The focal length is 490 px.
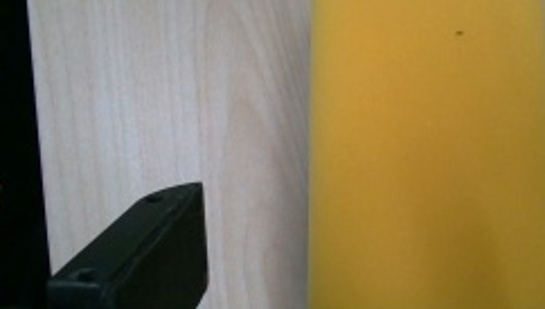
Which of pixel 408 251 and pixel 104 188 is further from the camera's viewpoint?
pixel 104 188

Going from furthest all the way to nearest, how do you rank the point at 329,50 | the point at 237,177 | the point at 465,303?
the point at 237,177 → the point at 329,50 → the point at 465,303

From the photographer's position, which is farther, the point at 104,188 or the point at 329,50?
the point at 104,188

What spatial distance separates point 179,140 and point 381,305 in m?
0.09

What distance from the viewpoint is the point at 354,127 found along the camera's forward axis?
130 millimetres

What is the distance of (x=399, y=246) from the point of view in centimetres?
12.0

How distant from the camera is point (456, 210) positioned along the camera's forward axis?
0.394ft

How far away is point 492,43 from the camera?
13.1 cm

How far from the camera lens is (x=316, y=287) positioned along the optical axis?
12.0 centimetres

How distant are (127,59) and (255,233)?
0.08 m

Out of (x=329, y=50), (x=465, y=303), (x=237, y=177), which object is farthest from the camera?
(x=237, y=177)

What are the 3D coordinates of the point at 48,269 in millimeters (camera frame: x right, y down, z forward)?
(-117, 61, 274)

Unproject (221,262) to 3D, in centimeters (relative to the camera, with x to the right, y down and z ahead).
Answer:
(-1.6, 3.5, 16.0)

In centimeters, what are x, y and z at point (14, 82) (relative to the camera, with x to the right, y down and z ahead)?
(-14.3, -4.0, 29.9)

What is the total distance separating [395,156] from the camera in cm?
12.6

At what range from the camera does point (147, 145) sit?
0.17 metres

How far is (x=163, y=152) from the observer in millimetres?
173

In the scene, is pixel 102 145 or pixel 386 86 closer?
pixel 386 86

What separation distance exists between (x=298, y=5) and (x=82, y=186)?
98 millimetres

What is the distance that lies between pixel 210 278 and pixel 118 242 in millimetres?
88

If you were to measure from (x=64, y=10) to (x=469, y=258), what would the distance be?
6.56 inches

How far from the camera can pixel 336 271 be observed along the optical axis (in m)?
0.12
